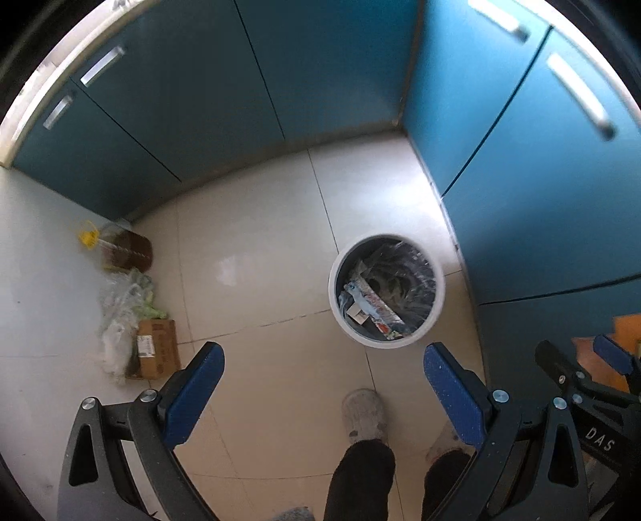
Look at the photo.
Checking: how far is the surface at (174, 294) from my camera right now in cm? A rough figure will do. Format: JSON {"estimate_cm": 80}
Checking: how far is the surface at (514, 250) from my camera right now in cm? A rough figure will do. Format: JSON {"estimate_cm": 37}
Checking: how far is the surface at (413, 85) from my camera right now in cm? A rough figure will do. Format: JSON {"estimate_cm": 51}
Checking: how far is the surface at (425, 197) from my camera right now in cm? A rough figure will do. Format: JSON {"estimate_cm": 78}
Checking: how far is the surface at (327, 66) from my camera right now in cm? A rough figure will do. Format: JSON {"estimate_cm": 48}
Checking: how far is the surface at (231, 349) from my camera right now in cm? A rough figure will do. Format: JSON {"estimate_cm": 74}
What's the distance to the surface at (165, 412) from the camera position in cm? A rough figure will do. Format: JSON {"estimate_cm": 6}
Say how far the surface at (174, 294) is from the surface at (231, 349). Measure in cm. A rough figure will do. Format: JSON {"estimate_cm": 31}
